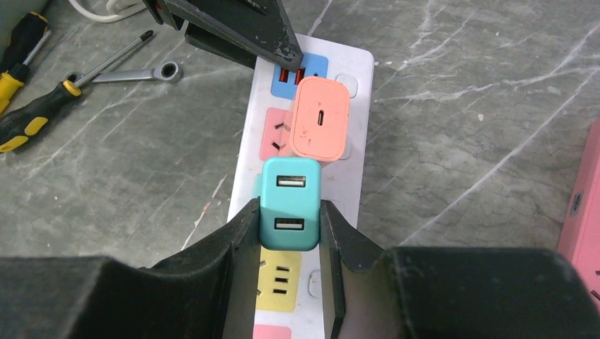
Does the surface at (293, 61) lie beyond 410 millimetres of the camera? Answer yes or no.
no
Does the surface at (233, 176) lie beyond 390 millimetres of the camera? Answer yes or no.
no
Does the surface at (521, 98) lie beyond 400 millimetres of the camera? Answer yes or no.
no
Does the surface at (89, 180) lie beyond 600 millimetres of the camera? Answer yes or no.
no
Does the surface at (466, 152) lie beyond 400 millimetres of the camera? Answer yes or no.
no
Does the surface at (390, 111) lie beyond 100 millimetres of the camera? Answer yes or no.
yes
